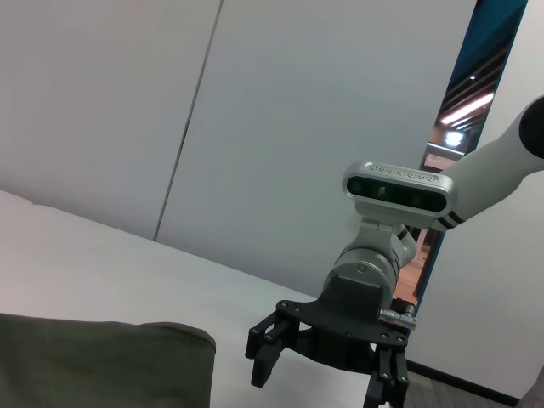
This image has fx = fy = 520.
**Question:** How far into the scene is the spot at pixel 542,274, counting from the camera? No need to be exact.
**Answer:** About 93 inches from the camera.

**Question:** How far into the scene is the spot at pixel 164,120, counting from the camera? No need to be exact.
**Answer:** About 34 inches from the camera.

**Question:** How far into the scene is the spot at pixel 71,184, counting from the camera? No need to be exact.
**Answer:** About 35 inches from the camera.

